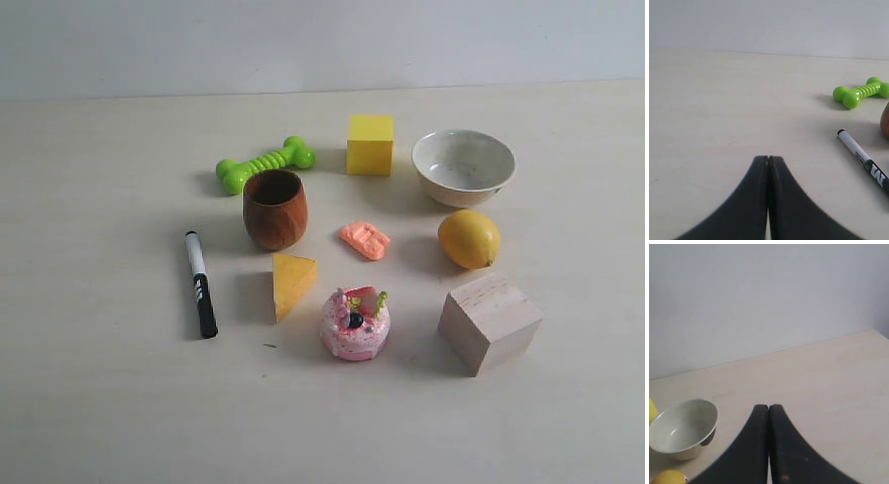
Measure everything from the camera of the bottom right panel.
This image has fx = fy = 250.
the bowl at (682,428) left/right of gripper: left
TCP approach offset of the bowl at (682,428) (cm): 30.3
